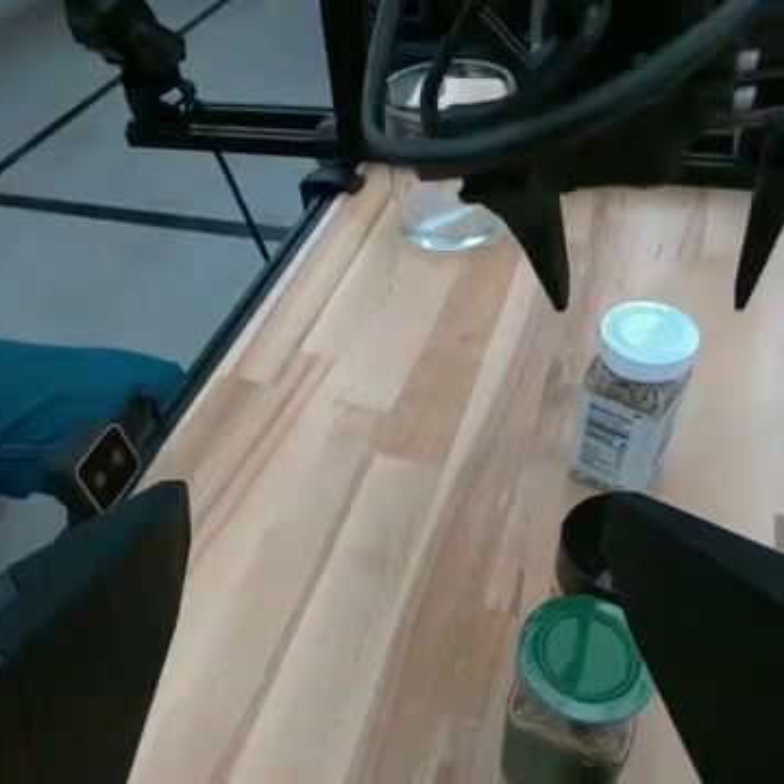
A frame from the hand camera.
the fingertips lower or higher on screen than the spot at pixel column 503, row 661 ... Higher
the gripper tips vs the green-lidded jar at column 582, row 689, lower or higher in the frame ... Higher
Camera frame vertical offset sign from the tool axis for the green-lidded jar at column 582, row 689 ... Down
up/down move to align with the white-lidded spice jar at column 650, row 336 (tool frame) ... Down by 34 mm
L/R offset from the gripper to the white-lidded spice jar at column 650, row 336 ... Right by 138 mm
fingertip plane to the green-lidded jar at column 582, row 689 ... 85 mm
